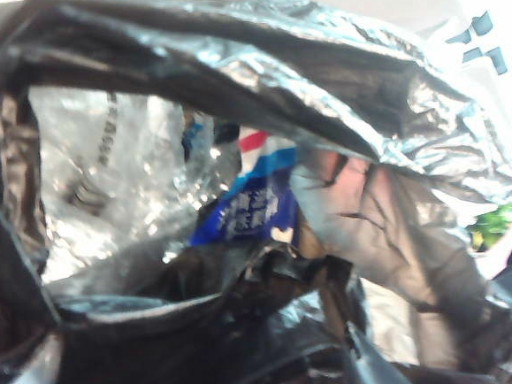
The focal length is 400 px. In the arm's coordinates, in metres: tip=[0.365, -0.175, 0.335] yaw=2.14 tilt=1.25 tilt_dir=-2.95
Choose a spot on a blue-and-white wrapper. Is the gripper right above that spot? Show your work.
Blue-and-white wrapper: at (251, 210)
Where the gripper would land: (89, 360)
Error right in the image: about 0.072 m
Error up in the image: about 0.081 m
Image right, in the arm's axes = (cos(yaw), sin(yaw)) = (cos(2.14), sin(2.14)) = (-0.539, 0.842)
Image up, in the arm's axes = (-sin(yaw), cos(yaw)) = (-0.842, -0.539)
Move = error right * image right + error up * image up = 0.072 * (-0.539, 0.842) + 0.081 * (-0.842, -0.539) = (-0.107, 0.017) m
Target = tip + move = (0.365, -0.175) + (-0.107, 0.017) = (0.258, -0.158) m
Distance to move = sqrt((-0.107)^2 + 0.017^2) = 0.108 m
Lined up (within 0.02 m)? 0.108 >= 0.02, so no
